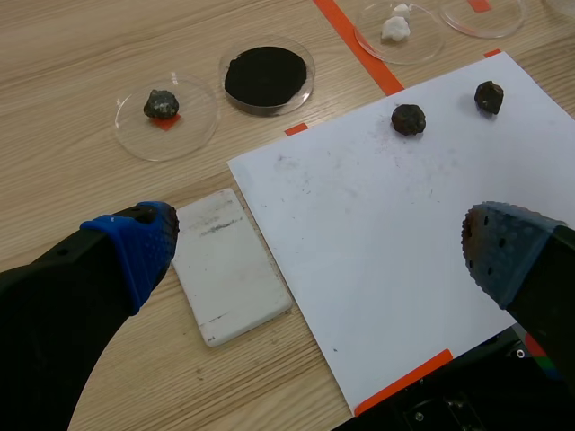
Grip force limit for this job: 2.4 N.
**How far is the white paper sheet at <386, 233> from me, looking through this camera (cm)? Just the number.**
27.1

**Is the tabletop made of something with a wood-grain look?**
Yes, it has wood grain.

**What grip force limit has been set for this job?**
The grip force limit is 2.4 N.

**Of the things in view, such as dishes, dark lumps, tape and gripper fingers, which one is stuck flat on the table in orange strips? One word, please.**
Tape

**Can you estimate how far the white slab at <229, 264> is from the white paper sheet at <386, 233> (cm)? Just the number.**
12.1

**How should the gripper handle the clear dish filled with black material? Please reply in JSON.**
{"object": "clear dish of black material", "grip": "gently by the rim", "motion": "slow and level", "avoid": "tilting or squeezing hard"}

